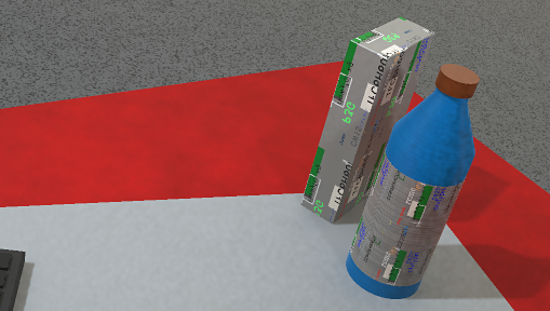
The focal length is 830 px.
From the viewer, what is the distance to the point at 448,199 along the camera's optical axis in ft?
2.16

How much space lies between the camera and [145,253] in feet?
2.25

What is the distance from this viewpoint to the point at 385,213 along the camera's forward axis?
67.2 cm

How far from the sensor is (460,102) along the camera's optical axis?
62.7 centimetres

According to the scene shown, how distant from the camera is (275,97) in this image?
0.95 meters

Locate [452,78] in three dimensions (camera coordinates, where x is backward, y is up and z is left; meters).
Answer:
(-0.618, 0.057, -0.131)

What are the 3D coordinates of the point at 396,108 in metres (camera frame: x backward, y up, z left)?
(-0.764, 0.043, -0.111)

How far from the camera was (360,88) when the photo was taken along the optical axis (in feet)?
2.32

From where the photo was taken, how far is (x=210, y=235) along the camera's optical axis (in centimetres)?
72.4

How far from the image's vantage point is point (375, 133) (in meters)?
0.75

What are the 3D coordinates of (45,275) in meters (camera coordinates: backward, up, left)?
(-0.639, -0.094, 0.178)

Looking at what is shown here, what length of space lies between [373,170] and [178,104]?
231 millimetres

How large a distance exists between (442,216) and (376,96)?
0.12m

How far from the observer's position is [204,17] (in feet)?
8.65
